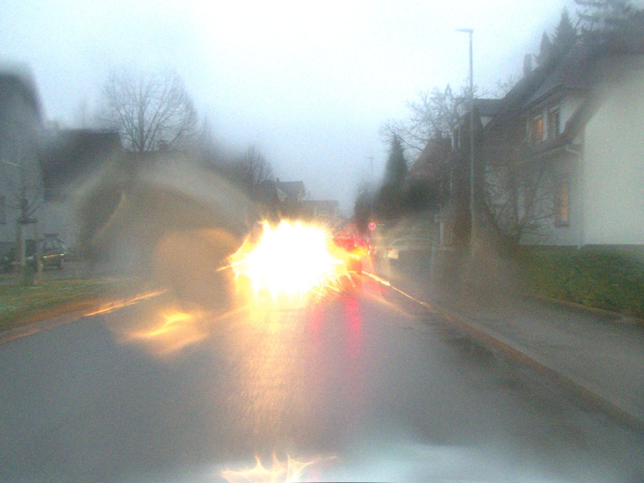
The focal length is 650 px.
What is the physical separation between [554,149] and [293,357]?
18.2m

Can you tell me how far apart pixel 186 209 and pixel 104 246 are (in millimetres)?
30785

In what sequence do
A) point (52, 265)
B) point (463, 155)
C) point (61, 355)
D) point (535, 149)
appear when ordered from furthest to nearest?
point (463, 155) → point (535, 149) → point (52, 265) → point (61, 355)

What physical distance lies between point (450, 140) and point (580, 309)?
11383mm

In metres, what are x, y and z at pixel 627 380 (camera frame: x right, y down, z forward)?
(3.12, 1.35, 6.56)

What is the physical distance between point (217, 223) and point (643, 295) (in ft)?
185

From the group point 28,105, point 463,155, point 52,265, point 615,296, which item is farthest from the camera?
point 28,105

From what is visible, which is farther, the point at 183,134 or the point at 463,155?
the point at 183,134

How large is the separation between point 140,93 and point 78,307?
65.5 feet

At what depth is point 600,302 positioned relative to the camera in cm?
1288

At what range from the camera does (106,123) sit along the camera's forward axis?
29924 mm

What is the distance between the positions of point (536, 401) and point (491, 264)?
2059 centimetres

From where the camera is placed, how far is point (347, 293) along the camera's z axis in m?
19.9

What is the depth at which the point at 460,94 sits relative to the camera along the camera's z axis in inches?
876

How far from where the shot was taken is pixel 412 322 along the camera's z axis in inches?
486

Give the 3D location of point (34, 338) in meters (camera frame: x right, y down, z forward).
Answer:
(-4.72, 1.51, 10.83)

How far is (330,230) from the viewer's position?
20080 millimetres

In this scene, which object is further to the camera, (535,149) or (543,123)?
(543,123)

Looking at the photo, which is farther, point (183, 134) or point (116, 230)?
point (116, 230)

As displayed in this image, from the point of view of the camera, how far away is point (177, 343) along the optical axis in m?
9.73

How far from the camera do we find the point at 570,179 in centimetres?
2313

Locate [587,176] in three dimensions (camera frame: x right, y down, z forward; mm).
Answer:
(9019, -2114, 21843)

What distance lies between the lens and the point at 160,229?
68644 mm
